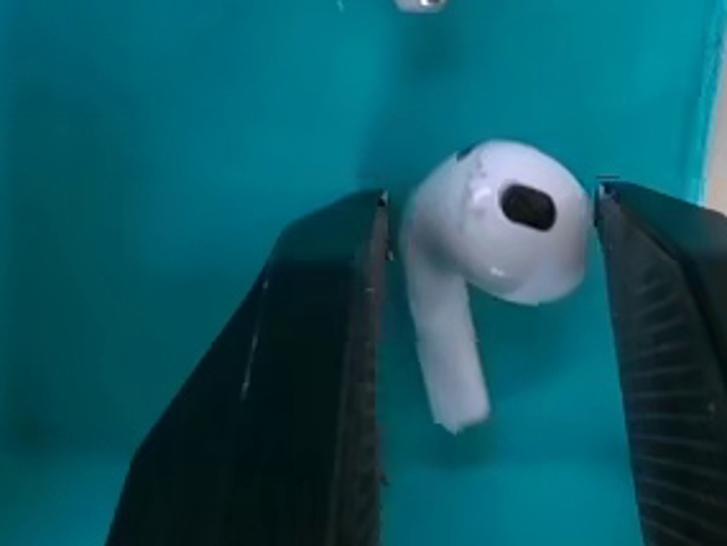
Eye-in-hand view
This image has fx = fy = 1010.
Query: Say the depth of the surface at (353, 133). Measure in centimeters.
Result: 11.2
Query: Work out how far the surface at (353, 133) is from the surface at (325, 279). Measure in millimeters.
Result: 39
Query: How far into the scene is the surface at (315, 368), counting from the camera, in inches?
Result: 2.7
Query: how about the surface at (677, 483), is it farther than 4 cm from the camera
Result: yes
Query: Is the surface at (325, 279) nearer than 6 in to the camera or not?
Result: yes
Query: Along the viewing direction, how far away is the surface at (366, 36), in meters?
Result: 0.108
